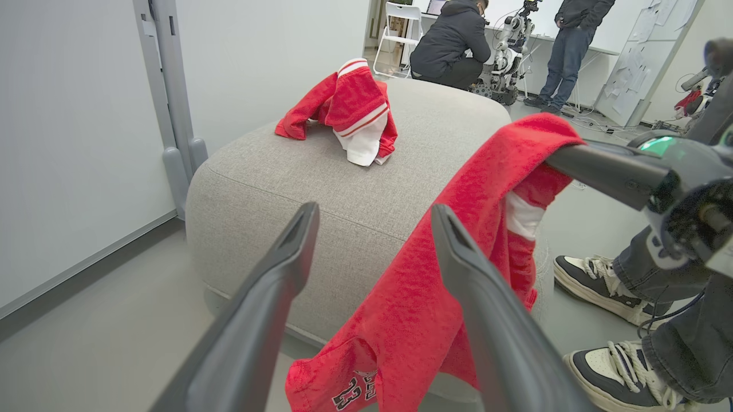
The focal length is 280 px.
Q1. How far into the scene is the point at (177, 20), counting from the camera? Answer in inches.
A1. 20.8 inches

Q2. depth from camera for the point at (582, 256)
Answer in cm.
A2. 93.8 centimeters

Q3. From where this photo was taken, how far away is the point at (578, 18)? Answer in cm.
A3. 234.5 centimeters

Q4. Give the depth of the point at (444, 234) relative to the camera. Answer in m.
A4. 0.092 meters

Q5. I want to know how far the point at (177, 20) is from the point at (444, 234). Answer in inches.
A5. 27.3 inches

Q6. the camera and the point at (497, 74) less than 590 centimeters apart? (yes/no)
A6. yes

